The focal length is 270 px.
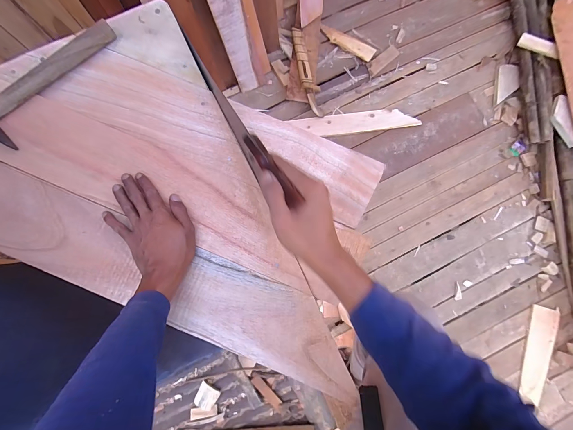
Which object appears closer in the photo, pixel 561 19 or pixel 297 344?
pixel 297 344

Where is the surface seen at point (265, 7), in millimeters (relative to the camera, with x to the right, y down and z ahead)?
(-87, -859, 1132)

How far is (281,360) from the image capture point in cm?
39.4

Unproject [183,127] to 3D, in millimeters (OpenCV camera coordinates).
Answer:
(-165, -140, 442)

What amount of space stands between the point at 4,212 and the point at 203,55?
93.9cm

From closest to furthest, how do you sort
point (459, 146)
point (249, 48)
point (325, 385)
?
point (325, 385)
point (249, 48)
point (459, 146)

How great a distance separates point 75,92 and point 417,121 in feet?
4.256

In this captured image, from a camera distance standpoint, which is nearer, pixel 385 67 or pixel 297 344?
pixel 297 344

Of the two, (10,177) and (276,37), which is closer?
(10,177)

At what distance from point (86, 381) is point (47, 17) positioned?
1.395m

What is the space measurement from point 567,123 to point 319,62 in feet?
3.673

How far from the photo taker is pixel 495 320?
113.4cm

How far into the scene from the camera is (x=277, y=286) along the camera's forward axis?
1.339 ft

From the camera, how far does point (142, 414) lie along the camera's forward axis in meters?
0.282

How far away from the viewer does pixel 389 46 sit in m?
1.362

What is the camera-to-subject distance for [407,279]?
3.859 ft

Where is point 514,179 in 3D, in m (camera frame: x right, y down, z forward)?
(1.043, -0.164, 1.253)

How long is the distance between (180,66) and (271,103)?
0.912 meters

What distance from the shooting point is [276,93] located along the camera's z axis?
51.55 inches

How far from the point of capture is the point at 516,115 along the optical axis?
1286mm

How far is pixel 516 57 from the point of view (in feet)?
4.483

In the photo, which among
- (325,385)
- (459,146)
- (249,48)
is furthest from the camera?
(459,146)

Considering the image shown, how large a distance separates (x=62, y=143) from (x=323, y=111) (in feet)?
3.530
